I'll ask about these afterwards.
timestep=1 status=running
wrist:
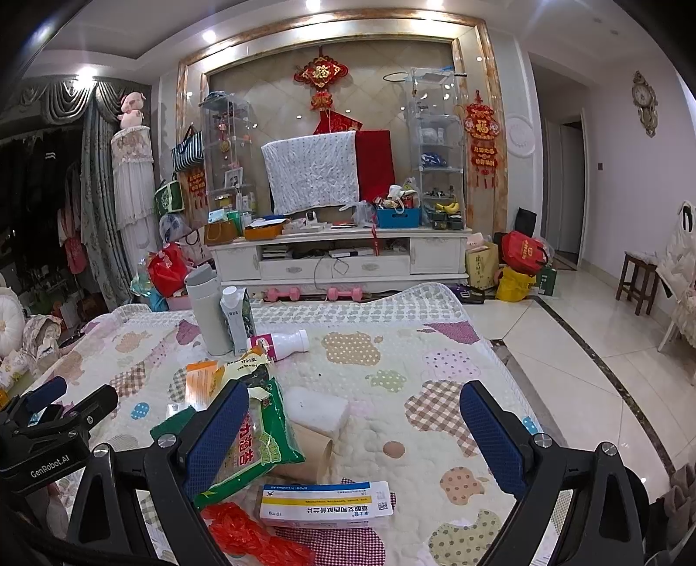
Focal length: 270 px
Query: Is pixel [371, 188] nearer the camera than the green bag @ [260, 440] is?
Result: Nope
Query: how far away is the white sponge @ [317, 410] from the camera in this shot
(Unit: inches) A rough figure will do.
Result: Approximately 11in
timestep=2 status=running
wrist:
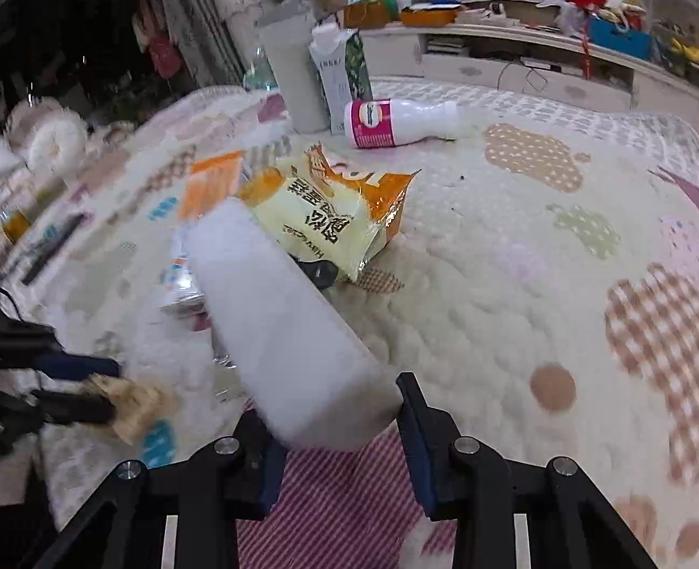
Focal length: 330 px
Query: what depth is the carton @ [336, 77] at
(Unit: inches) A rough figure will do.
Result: Approximately 12in
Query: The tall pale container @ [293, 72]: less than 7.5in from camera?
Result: Nope
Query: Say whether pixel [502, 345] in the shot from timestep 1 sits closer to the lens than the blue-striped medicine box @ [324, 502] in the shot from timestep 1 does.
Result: Nope
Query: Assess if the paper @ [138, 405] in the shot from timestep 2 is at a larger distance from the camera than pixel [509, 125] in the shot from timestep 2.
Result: Nope
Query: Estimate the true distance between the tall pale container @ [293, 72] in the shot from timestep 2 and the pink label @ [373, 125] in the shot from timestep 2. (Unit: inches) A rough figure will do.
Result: Approximately 5in
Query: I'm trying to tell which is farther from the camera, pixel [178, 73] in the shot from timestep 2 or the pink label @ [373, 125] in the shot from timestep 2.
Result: Pixel [178, 73] in the shot from timestep 2
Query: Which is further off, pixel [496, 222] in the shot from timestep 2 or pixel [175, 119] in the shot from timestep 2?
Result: Pixel [175, 119] in the shot from timestep 2
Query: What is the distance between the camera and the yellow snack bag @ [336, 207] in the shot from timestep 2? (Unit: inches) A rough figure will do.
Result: Approximately 6in
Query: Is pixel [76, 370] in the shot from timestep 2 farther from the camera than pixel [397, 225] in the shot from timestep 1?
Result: Nope
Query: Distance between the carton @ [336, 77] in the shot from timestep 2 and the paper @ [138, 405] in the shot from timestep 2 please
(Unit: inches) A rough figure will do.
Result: Approximately 13in
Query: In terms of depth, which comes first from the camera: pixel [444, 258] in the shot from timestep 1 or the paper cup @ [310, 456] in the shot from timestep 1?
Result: The paper cup @ [310, 456] in the shot from timestep 1
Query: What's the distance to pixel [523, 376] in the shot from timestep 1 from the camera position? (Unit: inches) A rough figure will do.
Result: Approximately 38in
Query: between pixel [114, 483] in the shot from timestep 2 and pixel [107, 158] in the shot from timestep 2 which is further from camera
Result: Pixel [107, 158] in the shot from timestep 2
